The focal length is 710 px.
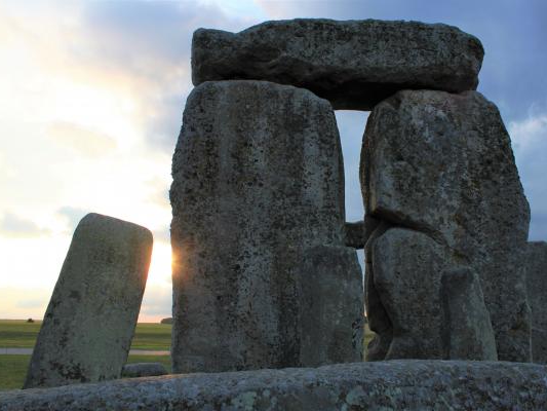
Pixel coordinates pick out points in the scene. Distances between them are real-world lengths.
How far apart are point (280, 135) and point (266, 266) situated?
1.36m

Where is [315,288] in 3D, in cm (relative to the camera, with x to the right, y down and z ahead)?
(33, 64, 548)

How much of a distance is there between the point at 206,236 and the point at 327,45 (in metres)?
2.54

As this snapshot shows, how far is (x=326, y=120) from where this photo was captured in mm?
7396

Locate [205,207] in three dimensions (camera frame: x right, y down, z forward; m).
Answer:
(-0.67, 0.02, 7.04)

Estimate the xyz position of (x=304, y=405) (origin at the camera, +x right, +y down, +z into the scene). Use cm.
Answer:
(8, 53, 187)

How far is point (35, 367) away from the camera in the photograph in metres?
4.78

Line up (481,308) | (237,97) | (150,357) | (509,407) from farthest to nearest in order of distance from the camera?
(150,357) → (237,97) → (481,308) → (509,407)

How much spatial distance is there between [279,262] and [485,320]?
2025 millimetres

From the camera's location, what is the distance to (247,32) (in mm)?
7711

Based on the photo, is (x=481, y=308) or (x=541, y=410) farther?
(x=481, y=308)

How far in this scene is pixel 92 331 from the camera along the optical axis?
15.9ft

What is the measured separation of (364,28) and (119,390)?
6.61 meters

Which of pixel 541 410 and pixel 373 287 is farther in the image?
pixel 373 287

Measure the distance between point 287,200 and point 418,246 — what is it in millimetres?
1629

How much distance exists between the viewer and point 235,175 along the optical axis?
23.3ft

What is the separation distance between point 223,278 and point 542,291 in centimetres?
471

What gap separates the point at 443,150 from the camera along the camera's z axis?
7957 millimetres

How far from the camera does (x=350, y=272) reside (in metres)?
5.52

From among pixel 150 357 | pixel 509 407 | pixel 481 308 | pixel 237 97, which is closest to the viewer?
pixel 509 407

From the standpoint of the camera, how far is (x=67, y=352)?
188 inches

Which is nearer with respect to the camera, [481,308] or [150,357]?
[481,308]

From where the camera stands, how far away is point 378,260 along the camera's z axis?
7830mm
